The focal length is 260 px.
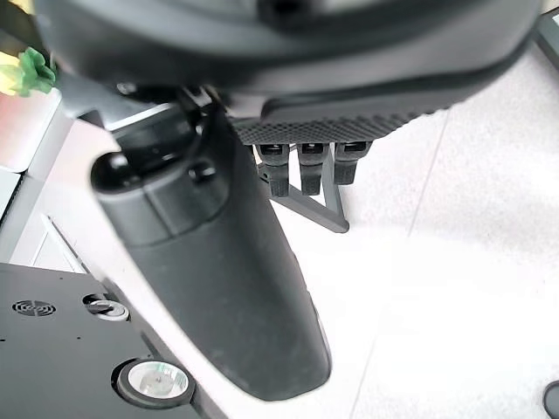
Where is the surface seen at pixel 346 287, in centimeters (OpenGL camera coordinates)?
(13.4, -14.1, -51.6)

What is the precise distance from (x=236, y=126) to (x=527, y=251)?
0.468 m

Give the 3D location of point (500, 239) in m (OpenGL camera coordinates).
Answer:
(0.330, -0.036, -0.391)

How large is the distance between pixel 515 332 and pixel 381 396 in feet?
0.720

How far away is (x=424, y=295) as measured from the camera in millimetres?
431

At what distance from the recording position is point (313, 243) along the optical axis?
1.942 ft

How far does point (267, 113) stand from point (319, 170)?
0.367 ft

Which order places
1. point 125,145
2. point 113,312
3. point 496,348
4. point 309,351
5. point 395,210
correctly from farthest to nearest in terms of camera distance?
1. point 113,312
2. point 395,210
3. point 496,348
4. point 309,351
5. point 125,145

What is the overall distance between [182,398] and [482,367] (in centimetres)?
59.6

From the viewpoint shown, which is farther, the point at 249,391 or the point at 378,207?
the point at 378,207

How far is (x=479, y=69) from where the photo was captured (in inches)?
2.03

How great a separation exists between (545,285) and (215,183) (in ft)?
1.590

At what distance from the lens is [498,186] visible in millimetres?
410

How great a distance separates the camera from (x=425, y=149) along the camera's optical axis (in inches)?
19.45

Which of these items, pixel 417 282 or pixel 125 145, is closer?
pixel 125 145

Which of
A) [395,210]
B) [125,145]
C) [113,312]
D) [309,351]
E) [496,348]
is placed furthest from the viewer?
[113,312]

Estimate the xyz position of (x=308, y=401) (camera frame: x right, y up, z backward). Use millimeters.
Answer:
(59, -354, -499)

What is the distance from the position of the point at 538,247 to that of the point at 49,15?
0.516m

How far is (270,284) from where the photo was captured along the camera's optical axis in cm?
6.3

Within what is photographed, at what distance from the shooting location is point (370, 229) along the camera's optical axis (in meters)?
0.518

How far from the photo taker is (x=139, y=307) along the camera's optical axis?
0.969 m

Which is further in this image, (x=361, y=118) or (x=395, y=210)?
(x=395, y=210)

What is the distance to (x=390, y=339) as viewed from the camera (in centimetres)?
44.5
